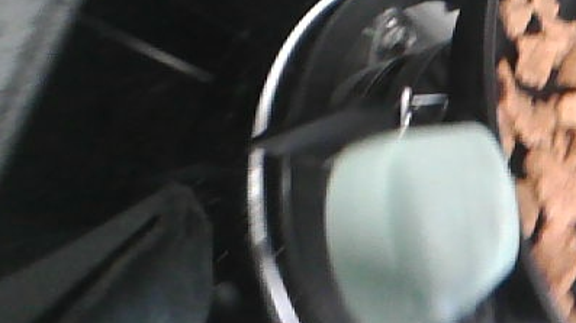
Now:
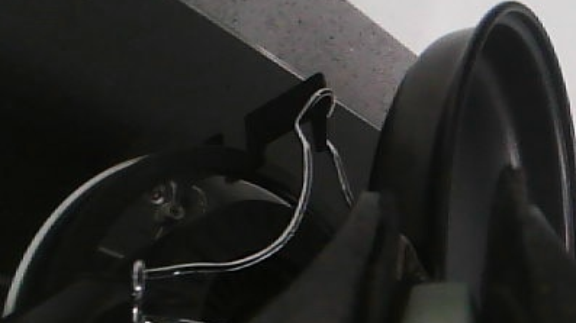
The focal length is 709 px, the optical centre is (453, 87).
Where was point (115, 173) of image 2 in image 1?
out of view
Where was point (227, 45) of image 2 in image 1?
out of view
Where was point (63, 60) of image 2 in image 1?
out of view
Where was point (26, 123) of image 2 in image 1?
out of view
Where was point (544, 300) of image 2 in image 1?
on the gripper
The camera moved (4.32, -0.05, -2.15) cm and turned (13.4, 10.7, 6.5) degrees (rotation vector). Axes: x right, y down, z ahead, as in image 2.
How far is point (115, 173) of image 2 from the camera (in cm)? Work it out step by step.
Match in image 1: out of view, so can't triangulate
Depth ≈ 28.0 cm
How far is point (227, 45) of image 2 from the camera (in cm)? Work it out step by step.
Match in image 1: out of view, so can't triangulate
Depth ≈ 38.0 cm
